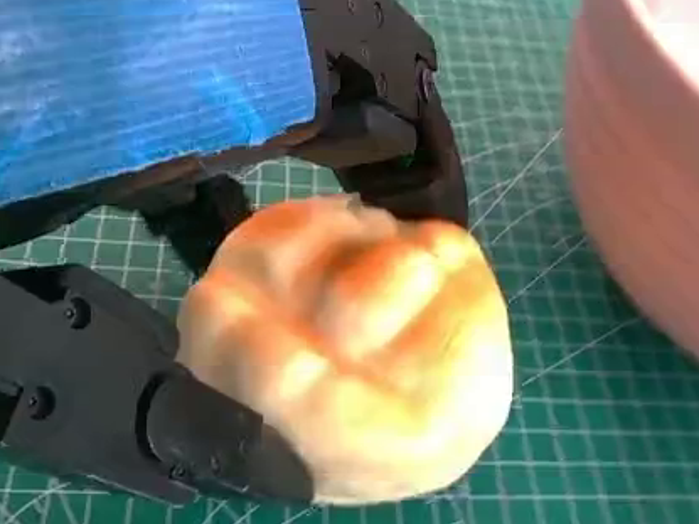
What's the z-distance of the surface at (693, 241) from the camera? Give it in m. 0.145 meters
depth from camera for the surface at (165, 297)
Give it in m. 0.190 meters
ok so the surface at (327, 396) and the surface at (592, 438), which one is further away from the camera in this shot the surface at (592, 438)
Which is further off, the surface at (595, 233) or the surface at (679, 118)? the surface at (595, 233)
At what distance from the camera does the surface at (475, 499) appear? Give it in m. 0.170 meters
